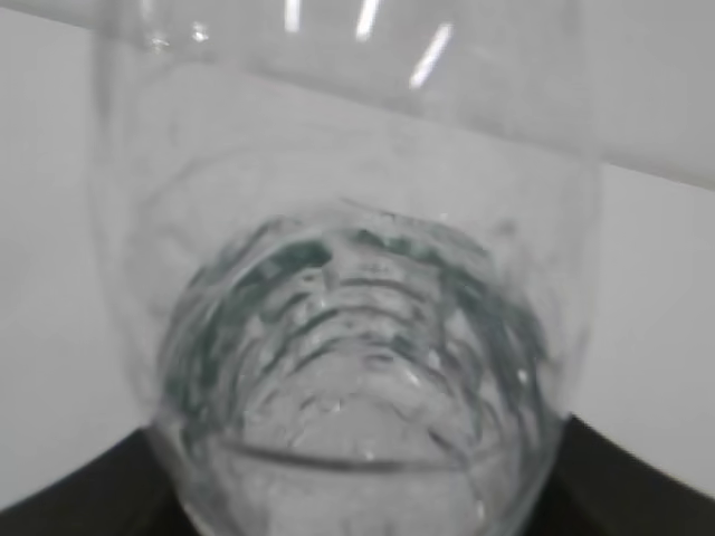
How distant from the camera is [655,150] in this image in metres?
0.431

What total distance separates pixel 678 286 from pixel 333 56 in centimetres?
30.1

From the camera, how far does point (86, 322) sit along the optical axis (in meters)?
0.313

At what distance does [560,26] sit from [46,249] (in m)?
0.390

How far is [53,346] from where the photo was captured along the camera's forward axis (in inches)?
11.75

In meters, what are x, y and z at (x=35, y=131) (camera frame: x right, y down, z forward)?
(-0.265, -0.095, 0.451)

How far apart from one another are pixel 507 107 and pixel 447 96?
0.048m

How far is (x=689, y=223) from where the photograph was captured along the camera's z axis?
1.314 feet

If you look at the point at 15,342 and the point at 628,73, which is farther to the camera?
the point at 628,73

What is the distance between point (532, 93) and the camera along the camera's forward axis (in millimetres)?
431

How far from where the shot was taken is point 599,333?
32.2cm

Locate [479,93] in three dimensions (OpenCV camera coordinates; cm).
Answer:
(9.5, -12.3, 43.5)

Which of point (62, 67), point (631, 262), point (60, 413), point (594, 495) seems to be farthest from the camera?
point (62, 67)

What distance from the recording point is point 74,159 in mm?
427

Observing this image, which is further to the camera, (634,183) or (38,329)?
(634,183)

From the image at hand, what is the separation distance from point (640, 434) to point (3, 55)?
2.057 feet

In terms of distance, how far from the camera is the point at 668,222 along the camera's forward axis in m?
0.401

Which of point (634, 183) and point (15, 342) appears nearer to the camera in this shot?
point (15, 342)

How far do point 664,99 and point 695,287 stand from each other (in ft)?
0.471

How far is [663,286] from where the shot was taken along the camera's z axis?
1.158 ft

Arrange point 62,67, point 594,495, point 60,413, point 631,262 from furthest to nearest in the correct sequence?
point 62,67, point 631,262, point 60,413, point 594,495

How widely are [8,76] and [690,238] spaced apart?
592mm

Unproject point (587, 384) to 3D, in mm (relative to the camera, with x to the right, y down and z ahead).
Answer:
(121, 73, 295)
